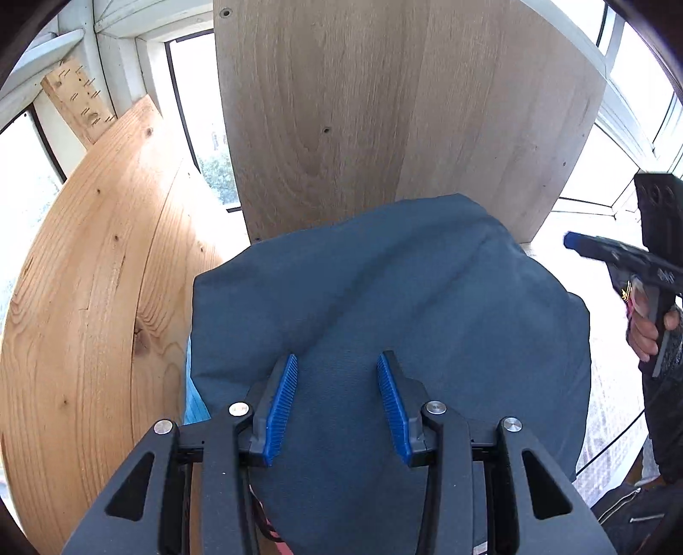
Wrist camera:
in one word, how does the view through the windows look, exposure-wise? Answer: overexposed
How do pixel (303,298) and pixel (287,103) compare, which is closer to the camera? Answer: The closer one is pixel (303,298).
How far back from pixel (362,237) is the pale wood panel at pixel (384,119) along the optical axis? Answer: Estimated 57 mm.
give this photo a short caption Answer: gripper over draped dark fabric
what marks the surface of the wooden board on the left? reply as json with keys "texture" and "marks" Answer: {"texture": "wood grain", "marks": "knots"}
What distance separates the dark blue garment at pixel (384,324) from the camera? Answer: Its depth is about 136 mm.
